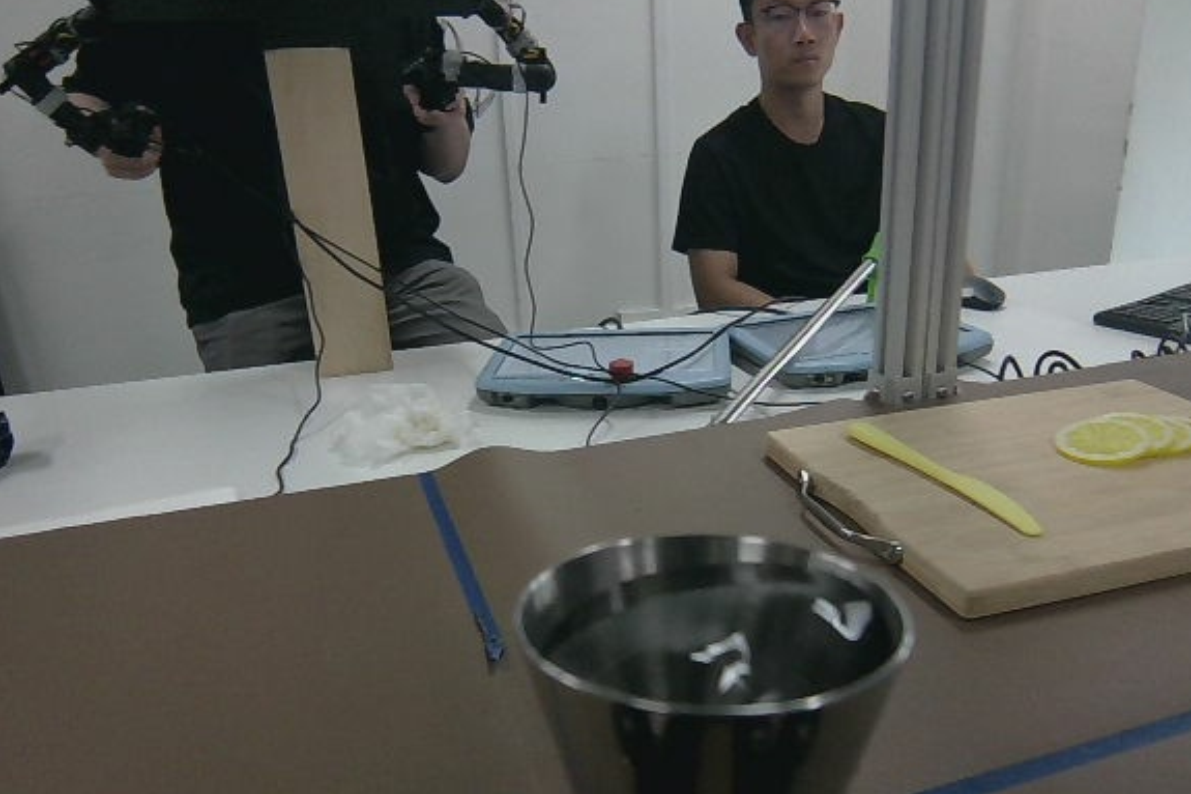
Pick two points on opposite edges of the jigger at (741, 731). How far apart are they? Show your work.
True span ≈ 5.6 cm
Edges: (552, 731), (870, 731)
Apparent span = 870 - 552 = 318 px
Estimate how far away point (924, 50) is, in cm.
67.9
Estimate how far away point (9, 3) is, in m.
2.008
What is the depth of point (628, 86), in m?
2.570
